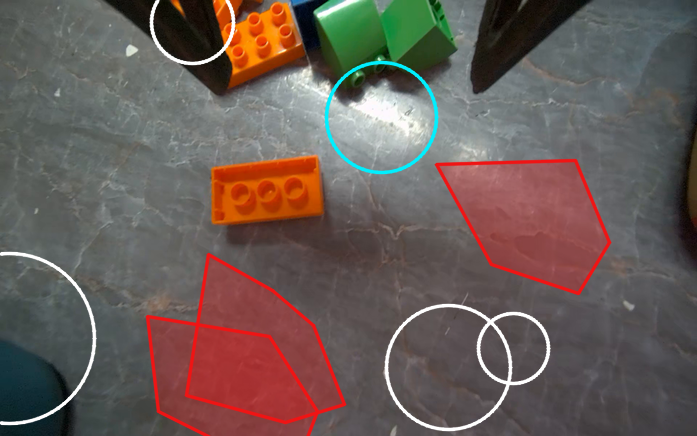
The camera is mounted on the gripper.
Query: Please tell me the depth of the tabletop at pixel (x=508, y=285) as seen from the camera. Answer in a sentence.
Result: The tabletop at pixel (x=508, y=285) is at a depth of 139 mm.
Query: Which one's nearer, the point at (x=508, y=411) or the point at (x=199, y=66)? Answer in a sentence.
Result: Of the point at (x=508, y=411) and the point at (x=199, y=66), the one in front from the camera's view is the point at (x=199, y=66).
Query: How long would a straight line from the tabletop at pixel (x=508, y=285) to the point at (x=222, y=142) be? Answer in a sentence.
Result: In the real scene, the tabletop at pixel (x=508, y=285) and the point at (x=222, y=142) are separated by 194 mm, point to point.
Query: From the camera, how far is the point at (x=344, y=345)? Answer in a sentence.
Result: Judging by eye, the point at (x=344, y=345) is 141 mm from the camera.
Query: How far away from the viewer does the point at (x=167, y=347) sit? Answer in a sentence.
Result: Looking through the camera, the point at (x=167, y=347) is about 148 mm away.
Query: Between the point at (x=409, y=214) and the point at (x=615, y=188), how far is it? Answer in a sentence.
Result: Measured in 3D, the distance from the point at (x=615, y=188) to the point at (x=409, y=214) is 119 mm.
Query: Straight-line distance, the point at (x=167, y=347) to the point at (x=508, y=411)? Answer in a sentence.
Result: The Euclidean distance from the point at (x=167, y=347) to the point at (x=508, y=411) measures 197 mm.
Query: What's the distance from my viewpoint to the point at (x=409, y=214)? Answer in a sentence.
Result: From where the picture was taken, the point at (x=409, y=214) is about 148 mm away.
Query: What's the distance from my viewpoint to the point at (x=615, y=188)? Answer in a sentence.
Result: The estimated depth of the point at (x=615, y=188) from the camera is 142 mm.
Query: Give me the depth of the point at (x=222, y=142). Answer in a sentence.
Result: The estimated depth of the point at (x=222, y=142) from the camera is 162 mm.
